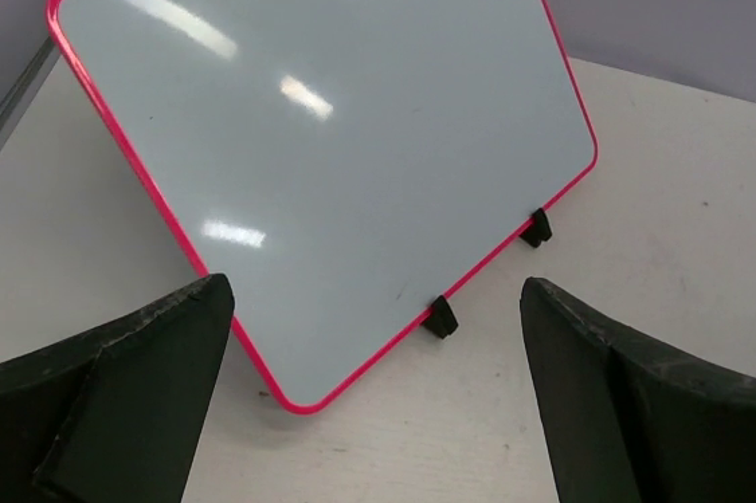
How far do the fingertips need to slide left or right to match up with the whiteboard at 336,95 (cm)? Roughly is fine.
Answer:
4 centimeters left
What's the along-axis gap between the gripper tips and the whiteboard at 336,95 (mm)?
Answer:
about 231 millimeters
